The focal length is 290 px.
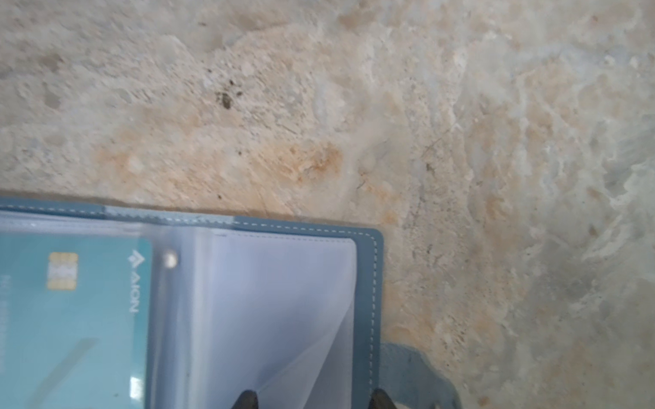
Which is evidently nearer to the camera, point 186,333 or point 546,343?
point 186,333

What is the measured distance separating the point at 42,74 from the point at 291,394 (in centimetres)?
14.0

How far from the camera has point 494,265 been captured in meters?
0.133

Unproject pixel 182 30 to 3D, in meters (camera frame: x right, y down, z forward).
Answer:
(-0.057, -0.062, 0.118)

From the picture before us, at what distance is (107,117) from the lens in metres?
0.105

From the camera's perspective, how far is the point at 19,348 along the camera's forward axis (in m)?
0.078

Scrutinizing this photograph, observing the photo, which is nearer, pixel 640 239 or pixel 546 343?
pixel 546 343

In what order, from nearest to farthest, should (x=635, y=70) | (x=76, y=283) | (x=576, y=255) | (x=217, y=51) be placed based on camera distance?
(x=76, y=283)
(x=217, y=51)
(x=576, y=255)
(x=635, y=70)

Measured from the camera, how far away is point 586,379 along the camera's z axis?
13.5 cm

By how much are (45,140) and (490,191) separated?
0.178 metres

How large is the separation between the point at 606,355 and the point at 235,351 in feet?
0.564

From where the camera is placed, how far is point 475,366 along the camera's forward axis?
0.123 m

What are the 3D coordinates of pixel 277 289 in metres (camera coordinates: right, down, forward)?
(-0.019, 0.030, 0.104)

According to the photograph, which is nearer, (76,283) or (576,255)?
(76,283)

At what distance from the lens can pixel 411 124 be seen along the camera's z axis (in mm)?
135

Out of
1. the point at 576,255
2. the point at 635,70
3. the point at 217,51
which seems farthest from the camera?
the point at 635,70

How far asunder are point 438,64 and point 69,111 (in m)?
0.150

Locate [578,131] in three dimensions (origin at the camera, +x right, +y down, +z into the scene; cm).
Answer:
(12.3, -3.2, 15.7)

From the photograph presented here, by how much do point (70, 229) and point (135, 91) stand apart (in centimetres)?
5.2

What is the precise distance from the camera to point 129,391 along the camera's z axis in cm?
8.3

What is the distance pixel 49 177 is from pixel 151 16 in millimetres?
67

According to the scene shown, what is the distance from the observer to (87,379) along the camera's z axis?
0.081 metres

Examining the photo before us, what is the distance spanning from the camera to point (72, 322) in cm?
8.3
